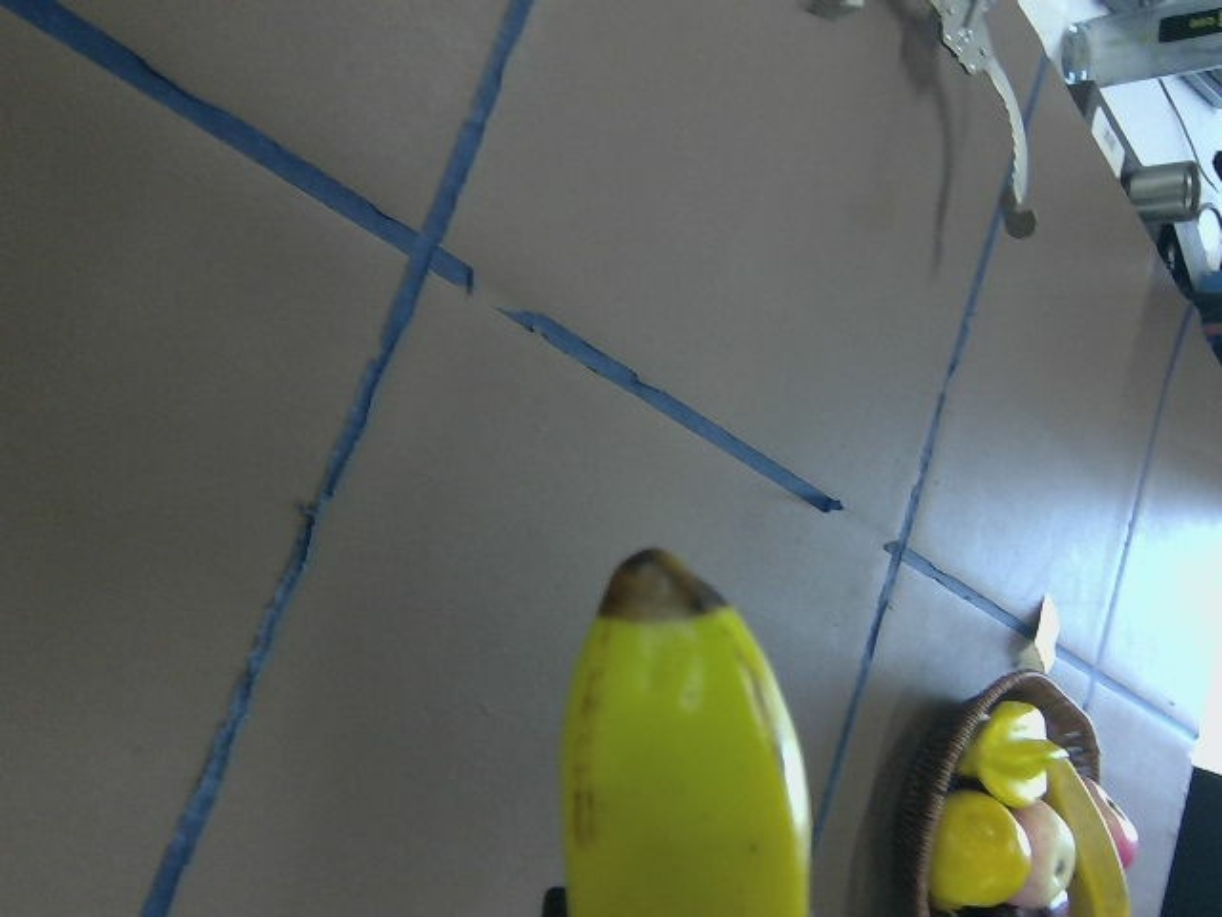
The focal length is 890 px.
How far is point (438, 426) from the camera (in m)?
0.361
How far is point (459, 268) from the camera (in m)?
0.360
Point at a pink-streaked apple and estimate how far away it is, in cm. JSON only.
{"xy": [1054, 851], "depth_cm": 63.1}
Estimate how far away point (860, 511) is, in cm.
56.7
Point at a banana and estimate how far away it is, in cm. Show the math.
Pixel: (684, 791)
Edge pixels: (564, 733), (793, 733)
Size in pixels = 793 - 564 = 229 px
Physical size ~ 3.3 cm
Distance from the camera = focal length * physical size / size in pixels = 890 * 3.3 / 229 = 12.8 cm
